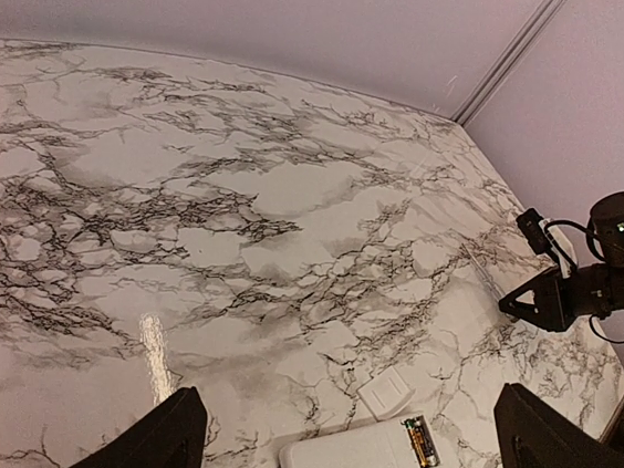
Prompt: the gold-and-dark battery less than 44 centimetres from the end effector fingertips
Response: Yes.

